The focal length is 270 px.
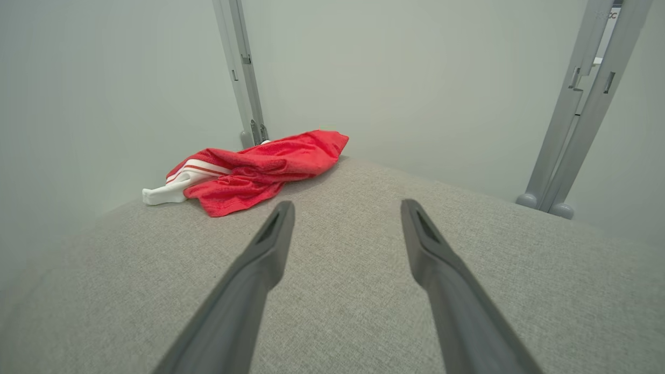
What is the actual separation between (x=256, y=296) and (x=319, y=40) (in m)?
0.831

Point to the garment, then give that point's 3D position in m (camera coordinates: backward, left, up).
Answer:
(261,166), at (-0.345, 0.092, 0.027)

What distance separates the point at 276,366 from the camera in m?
0.186

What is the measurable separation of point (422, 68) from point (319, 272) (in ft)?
1.828

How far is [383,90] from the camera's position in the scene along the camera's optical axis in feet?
2.305

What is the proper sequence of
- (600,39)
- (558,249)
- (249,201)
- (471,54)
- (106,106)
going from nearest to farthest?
1. (558,249)
2. (249,201)
3. (600,39)
4. (471,54)
5. (106,106)

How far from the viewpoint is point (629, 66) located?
0.395m

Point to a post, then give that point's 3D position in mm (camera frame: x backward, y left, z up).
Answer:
(602,14), at (-392, -432, 276)

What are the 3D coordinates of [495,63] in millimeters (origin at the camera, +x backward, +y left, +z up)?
(-517, -326, 247)

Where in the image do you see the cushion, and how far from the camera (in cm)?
(475, 252), 25.8 cm

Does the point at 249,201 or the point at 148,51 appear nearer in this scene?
the point at 249,201

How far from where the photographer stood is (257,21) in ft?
2.953

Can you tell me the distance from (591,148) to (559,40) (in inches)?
8.09

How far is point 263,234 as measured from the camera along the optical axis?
0.297ft

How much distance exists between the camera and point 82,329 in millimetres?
231

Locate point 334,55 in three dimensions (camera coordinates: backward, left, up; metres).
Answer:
(-0.757, -0.006, 0.375)

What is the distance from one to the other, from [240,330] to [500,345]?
0.058 meters

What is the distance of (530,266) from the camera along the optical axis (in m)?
0.240

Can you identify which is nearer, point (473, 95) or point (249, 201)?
point (249, 201)

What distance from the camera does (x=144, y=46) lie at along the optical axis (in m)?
0.726
